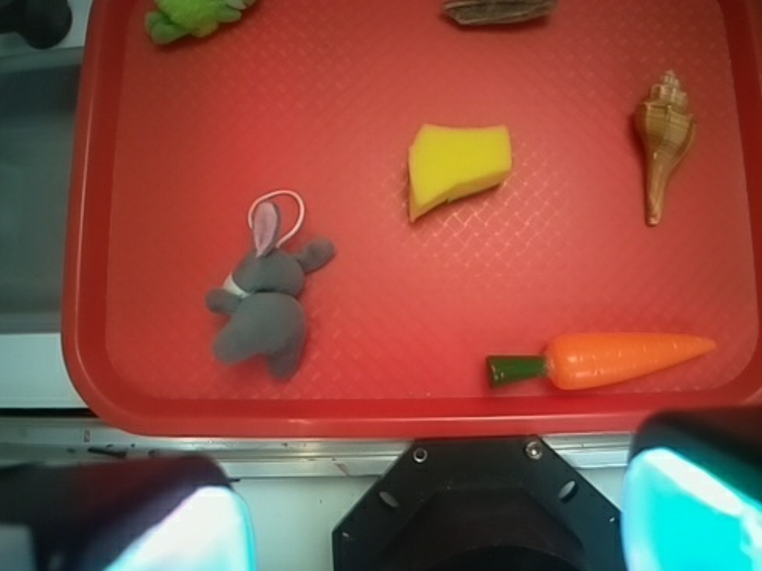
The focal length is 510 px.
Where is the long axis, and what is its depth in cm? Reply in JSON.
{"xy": [498, 8], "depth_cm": 29.8}
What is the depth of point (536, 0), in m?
0.30
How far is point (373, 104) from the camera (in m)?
0.30
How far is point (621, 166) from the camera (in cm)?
29.8
